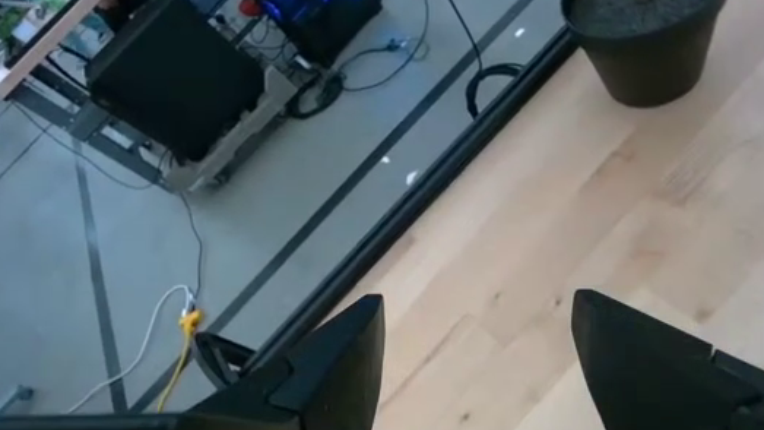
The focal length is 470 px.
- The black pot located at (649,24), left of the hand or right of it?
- The answer is right.
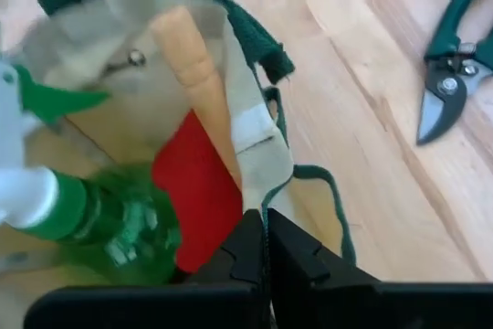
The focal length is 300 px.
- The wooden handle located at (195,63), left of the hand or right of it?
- The answer is left.
